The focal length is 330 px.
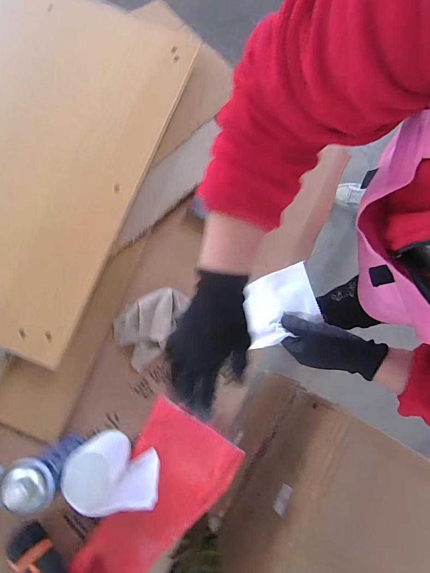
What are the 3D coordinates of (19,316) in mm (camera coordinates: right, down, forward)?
(-337, 52, 575)

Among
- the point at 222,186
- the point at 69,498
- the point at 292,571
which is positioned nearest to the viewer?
the point at 222,186

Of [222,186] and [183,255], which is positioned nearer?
[222,186]

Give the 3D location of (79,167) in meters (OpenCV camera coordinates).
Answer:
(-0.263, -0.230, 0.648)

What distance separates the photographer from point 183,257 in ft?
2.18

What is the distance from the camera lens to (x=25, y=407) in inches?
22.82

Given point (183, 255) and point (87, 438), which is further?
point (183, 255)

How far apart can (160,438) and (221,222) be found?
39.6cm

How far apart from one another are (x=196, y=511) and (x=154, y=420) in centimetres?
16.1

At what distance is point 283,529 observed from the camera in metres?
0.57

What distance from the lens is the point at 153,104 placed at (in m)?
0.65

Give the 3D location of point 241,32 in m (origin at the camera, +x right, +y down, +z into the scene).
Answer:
(0.117, -1.136, 1.496)

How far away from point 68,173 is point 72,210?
0.07 metres

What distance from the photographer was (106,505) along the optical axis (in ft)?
1.48

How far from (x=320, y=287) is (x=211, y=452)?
35.53 inches

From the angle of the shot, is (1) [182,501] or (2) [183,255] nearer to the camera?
(1) [182,501]

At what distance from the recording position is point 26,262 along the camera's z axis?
0.60 meters

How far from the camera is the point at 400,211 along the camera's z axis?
27.5cm

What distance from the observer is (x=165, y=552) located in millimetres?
550

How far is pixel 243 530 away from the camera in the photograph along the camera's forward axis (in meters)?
0.71

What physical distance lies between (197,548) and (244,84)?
4.131ft

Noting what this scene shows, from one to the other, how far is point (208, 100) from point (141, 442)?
65.2cm

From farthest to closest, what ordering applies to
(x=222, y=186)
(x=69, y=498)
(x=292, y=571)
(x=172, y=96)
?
(x=172, y=96)
(x=292, y=571)
(x=69, y=498)
(x=222, y=186)
